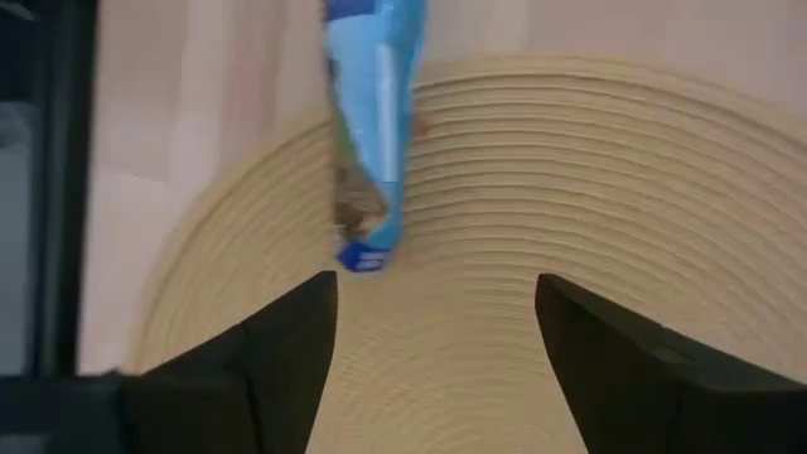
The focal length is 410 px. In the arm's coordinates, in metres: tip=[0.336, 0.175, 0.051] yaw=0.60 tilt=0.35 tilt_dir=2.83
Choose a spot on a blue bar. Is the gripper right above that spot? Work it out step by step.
Blue bar: at (370, 139)
Going straight down, the gripper lands at: (462, 256)
Offset right in the image ≈ -0.028 m
Offset up in the image ≈ 0.044 m
Image right, in the arm's axes = (cos(yaw), sin(yaw)) = (cos(0.60), sin(0.60)) = (0.825, 0.565)
Image up, in the arm's axes = (-sin(yaw), cos(yaw)) = (-0.565, 0.825)
Move = offset right × image right + offset up × image up = -0.028 × (0.825, 0.565) + 0.044 × (-0.565, 0.825) = (-0.048, 0.020) m
New position = tip + move = (0.336, 0.175) + (-0.048, 0.020) = (0.288, 0.195) m
Distance to move = √((-0.048)² + 0.020²) = 0.052 m
Lined up (within 0.02 m)? 0.052 ≥ 0.02, so no
